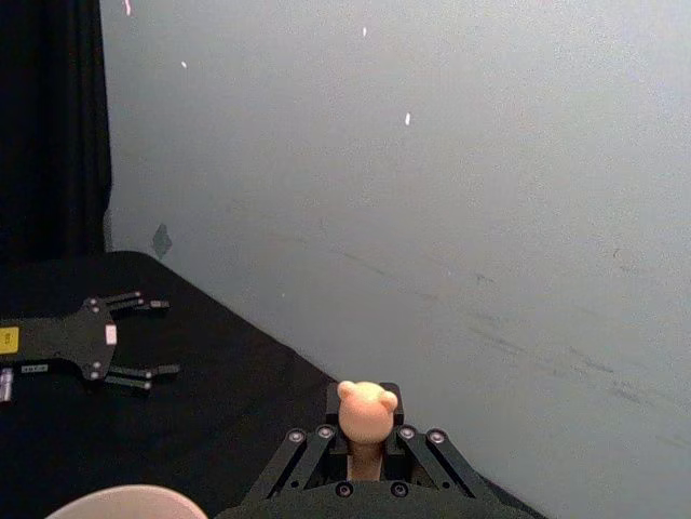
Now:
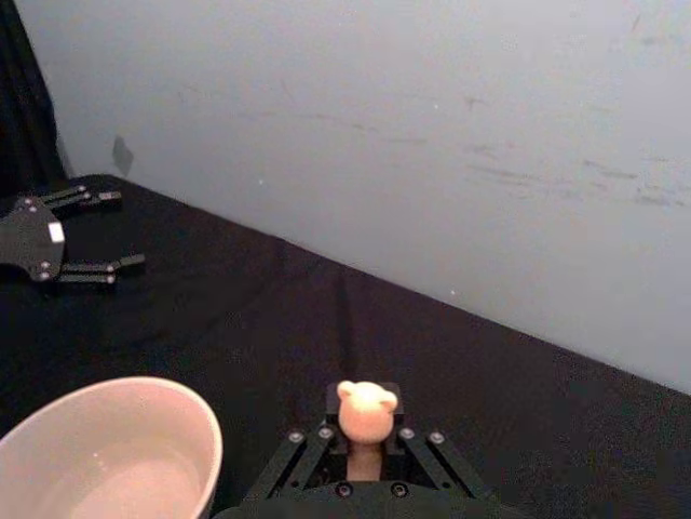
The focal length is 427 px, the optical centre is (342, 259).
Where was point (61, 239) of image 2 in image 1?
[113, 341]
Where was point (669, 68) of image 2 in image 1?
[642, 294]
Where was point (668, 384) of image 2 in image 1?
out of view
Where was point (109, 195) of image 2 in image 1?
[159, 303]
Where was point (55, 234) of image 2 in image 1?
[110, 335]
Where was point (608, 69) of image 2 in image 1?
[594, 282]
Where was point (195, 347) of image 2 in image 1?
[201, 453]
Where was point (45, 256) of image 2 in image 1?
[98, 357]
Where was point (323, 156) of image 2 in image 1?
[345, 288]
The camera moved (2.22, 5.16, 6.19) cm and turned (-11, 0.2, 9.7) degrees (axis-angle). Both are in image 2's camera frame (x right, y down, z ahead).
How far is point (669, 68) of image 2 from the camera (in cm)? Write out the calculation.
In image 1: (642, 294)
Lens distortion: small
Without the rotation = (642, 294) rotated by (11, -0.2, -9.7) degrees = (639, 160)
Parallax in y = 160 - 68 = 92 px
Pixels from centre = 160 - 259 = -99 px
Depth = (focal length * move down - pixels from centre * move ahead) / parallax = (427 * 5.16 - (-99) * 6.19) / 92 = (2203.32 - (-612.81)) / 92 = 2816.13 / 92 = 30.6 cm
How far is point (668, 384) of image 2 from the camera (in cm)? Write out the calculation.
In image 1: out of view, so can't triangulate
Depth by eye ~ 39.1 cm
